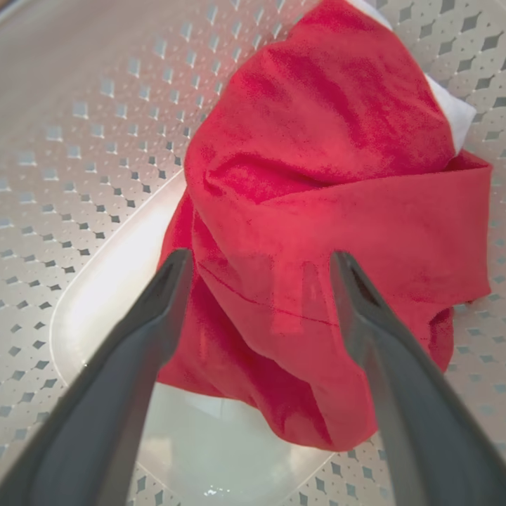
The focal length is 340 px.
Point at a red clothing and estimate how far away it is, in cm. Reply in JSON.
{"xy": [322, 211], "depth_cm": 15.7}
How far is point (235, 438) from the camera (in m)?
0.22
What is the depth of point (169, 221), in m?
0.21
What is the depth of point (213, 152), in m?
0.16
